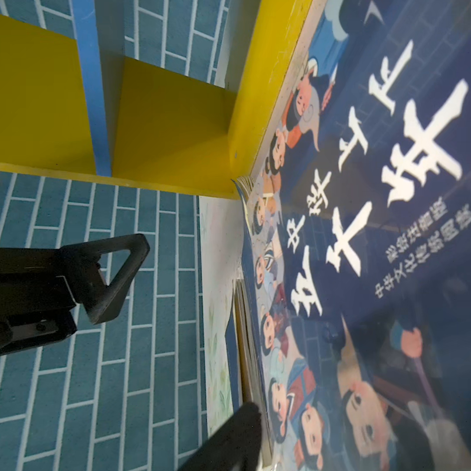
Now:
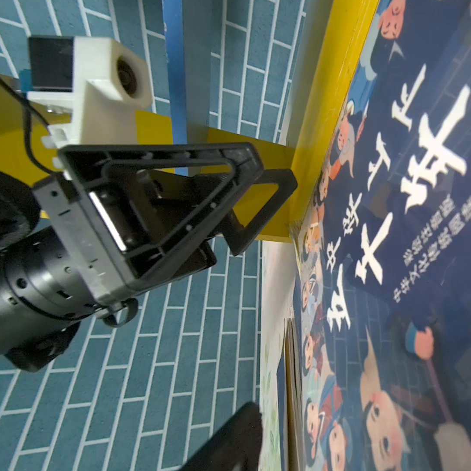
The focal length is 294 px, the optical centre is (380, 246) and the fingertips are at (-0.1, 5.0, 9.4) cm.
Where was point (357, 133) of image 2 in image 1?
[322, 100]
